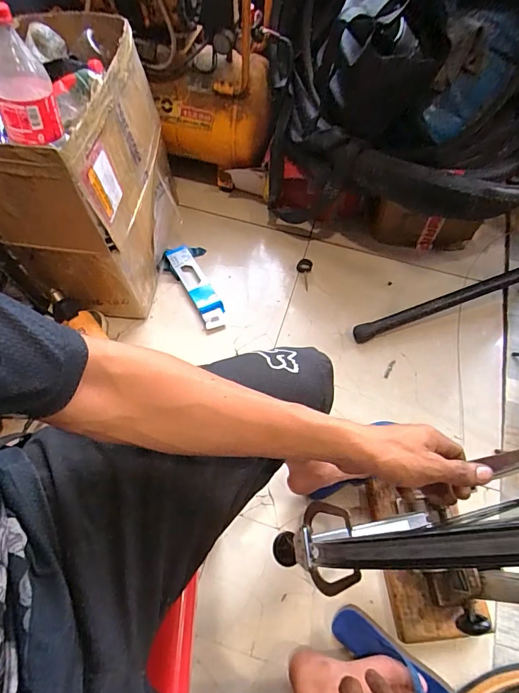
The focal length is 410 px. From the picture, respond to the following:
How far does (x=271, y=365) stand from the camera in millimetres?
478

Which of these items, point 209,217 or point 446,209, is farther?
point 209,217

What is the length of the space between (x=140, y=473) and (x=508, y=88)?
1115 millimetres

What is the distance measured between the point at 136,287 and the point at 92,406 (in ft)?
2.394

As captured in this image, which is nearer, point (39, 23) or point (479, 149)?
point (39, 23)

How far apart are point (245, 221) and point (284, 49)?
0.442m

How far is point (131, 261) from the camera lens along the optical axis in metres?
0.952

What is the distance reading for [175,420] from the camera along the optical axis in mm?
336

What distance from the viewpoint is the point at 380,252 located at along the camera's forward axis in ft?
4.016

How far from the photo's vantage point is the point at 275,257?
47.47 inches

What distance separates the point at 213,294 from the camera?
3.644ft

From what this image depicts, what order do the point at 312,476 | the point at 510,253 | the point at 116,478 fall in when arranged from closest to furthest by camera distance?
the point at 116,478, the point at 312,476, the point at 510,253

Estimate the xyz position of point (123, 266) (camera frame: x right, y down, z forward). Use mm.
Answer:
(-304, -179, 913)

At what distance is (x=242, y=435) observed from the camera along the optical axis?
35.7cm

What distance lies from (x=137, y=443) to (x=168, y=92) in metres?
1.066

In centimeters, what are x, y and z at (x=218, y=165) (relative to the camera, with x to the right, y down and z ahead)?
(-12.5, -54.8, 123.5)

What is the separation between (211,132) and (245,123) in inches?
3.68

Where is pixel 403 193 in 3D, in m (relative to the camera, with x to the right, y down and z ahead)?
(0.359, -0.382, 1.016)

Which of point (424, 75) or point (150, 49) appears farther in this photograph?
point (150, 49)

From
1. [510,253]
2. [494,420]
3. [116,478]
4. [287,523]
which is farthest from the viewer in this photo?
[510,253]

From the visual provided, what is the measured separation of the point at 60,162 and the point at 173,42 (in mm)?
549

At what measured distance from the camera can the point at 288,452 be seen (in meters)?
0.377

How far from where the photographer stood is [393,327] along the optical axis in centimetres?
108.0
